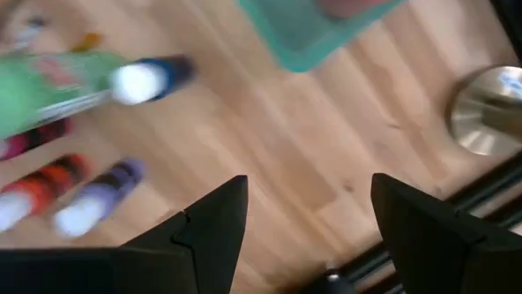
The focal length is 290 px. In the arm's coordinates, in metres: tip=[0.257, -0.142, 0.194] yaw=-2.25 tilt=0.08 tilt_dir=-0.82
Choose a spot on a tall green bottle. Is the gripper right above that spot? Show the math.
Tall green bottle: pixel (54, 85)
Where the gripper would land: (296, 98)
Gap right in the picture: about -0.170 m
Gap up in the picture: about 0.027 m
Picture right, in the arm's axes = (cos(yaw), sin(yaw)) = (cos(-2.25), sin(-2.25)) = (-0.628, -0.778)
Picture up, in the arm's axes = (-sin(yaw), cos(yaw)) = (0.778, -0.628)
Move = gap right * picture right + gap up * picture up = -0.170 * (-0.628, -0.778) + 0.027 * (0.778, -0.628) = (0.128, 0.115) m
Target = tip + move = (0.257, -0.142) + (0.128, 0.115) = (0.385, -0.027) m
Length of the move = sqrt(0.128^2 + 0.115^2) = 0.172 m
Lined up (within 0.02 m)? 0.172 >= 0.02, so no
